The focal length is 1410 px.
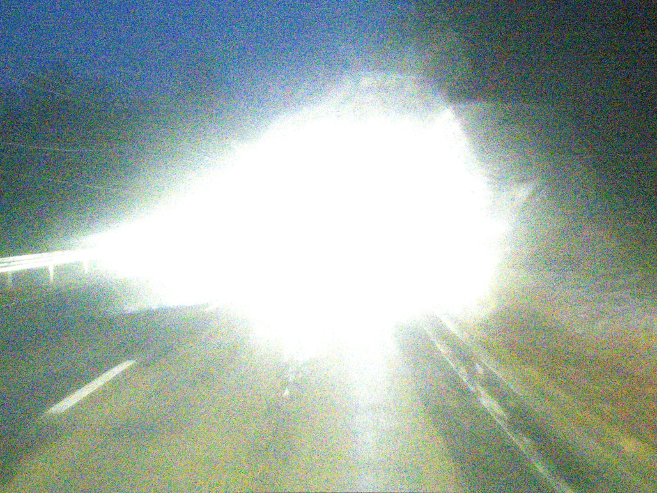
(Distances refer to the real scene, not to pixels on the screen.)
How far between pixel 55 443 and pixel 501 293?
17.2m

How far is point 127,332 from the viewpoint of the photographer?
19154 millimetres

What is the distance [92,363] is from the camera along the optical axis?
1524 cm

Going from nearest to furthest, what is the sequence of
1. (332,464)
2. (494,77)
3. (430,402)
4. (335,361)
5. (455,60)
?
(332,464)
(430,402)
(335,361)
(494,77)
(455,60)

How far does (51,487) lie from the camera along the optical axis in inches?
322

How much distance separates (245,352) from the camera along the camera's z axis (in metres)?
16.2

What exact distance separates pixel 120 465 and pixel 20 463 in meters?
0.64

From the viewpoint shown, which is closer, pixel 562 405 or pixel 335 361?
pixel 562 405

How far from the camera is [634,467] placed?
27.0 ft

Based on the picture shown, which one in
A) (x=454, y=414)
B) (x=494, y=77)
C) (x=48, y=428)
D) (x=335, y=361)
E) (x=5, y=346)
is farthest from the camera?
(x=494, y=77)

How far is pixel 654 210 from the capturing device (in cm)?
2938

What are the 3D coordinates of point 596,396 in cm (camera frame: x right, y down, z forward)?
(223, 123, 1168)

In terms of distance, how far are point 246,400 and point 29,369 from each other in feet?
11.7

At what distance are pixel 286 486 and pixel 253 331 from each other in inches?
436

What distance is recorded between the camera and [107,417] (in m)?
11.1

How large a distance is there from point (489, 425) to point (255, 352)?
18.0 feet

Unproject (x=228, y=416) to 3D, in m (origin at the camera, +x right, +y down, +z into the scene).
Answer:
(-0.80, 1.34, 11.17)

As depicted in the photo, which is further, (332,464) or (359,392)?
(359,392)

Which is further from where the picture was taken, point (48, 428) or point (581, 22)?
point (581, 22)

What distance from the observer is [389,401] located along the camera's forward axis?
12.0 meters

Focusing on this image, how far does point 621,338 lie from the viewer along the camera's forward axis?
15.0m

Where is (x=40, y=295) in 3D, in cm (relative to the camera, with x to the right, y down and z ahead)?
(-560, 95, 2745)

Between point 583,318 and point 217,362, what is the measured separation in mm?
5614
